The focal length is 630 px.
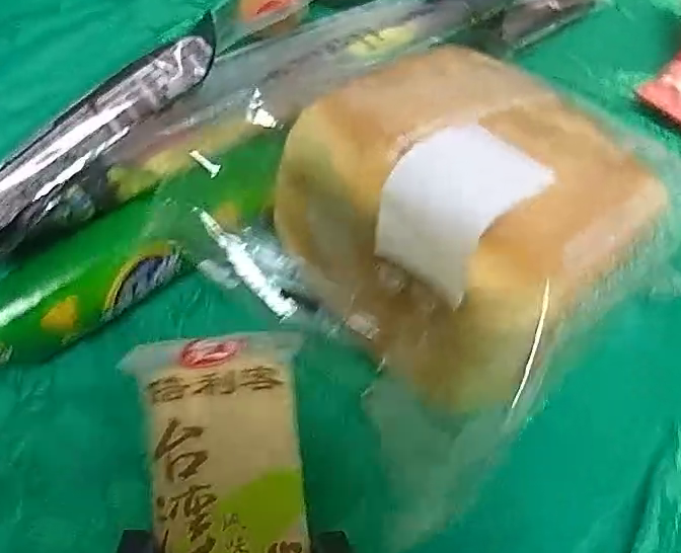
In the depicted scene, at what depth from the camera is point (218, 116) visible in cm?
16.1

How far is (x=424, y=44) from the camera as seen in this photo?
19.3 cm

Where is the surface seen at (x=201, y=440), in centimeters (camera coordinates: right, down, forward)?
(-2.4, 2.9, 10.7)

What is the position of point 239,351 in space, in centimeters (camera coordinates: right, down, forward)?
(-1.9, 1.4, 11.6)

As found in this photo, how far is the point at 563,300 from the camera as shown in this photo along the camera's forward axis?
108 mm

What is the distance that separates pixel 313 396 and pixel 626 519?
3.18 inches

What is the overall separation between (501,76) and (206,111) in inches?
3.05

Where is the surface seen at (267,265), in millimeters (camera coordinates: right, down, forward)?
(-19, -3, 161)

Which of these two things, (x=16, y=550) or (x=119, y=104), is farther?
(x=119, y=104)

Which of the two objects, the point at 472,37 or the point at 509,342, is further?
the point at 472,37

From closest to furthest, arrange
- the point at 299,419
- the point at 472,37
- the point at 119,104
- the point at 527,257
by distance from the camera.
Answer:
the point at 527,257 < the point at 299,419 < the point at 119,104 < the point at 472,37

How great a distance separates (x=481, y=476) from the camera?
133mm

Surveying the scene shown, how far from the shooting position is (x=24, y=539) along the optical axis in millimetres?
115

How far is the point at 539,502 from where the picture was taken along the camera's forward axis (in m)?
0.131

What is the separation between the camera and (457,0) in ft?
0.672

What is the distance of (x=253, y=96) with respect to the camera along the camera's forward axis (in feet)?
0.545

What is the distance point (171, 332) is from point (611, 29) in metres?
0.257

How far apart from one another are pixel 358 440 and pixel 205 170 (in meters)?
0.078

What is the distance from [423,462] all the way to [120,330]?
0.080 meters

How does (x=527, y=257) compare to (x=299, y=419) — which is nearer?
(x=527, y=257)

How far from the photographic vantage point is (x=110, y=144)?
0.154 meters

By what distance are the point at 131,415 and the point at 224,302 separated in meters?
0.038

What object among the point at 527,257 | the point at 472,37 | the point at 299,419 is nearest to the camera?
the point at 527,257
